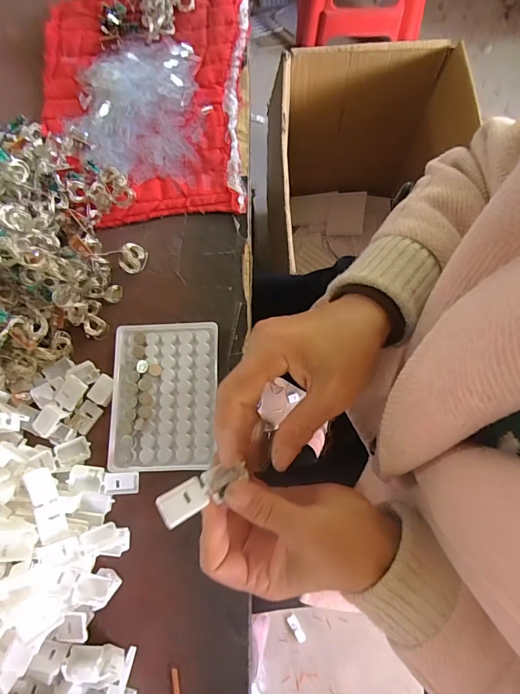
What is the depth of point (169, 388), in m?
0.353
